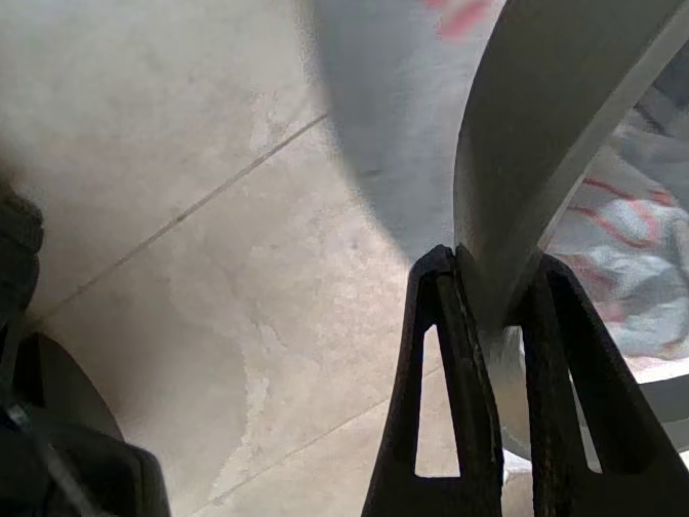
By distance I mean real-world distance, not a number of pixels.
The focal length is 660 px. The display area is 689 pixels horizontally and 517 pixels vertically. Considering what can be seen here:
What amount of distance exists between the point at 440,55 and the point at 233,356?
30.7cm

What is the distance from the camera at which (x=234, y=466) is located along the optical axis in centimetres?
69.8

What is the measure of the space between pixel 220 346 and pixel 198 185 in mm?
166

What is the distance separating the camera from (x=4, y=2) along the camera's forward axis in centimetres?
36.5

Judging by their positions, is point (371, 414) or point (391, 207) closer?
point (391, 207)

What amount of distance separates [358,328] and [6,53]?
32.3 cm

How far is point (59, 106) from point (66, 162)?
3.8 centimetres

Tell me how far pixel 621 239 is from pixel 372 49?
25.5 centimetres

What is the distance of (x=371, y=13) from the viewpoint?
1.289 ft

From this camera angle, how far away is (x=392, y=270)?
540mm

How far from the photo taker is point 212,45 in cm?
39.3

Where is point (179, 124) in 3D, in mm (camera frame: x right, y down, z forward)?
(-97, -80, 423)

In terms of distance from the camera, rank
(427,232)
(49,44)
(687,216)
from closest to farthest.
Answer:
(687,216), (49,44), (427,232)

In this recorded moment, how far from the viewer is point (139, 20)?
1.243 ft

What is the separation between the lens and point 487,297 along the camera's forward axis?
0.118 m

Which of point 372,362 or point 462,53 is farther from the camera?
point 372,362

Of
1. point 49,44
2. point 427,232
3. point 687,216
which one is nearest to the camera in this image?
point 687,216

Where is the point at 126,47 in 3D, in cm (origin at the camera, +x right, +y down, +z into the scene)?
(-11.6, -11.4, 38.8)

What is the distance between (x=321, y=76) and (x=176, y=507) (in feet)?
1.714

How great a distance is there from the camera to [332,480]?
759 mm

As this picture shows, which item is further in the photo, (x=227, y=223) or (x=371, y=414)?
(x=371, y=414)

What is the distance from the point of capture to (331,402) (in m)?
0.655

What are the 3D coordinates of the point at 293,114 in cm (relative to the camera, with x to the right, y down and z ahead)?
(-3.0, -9.0, 43.0)
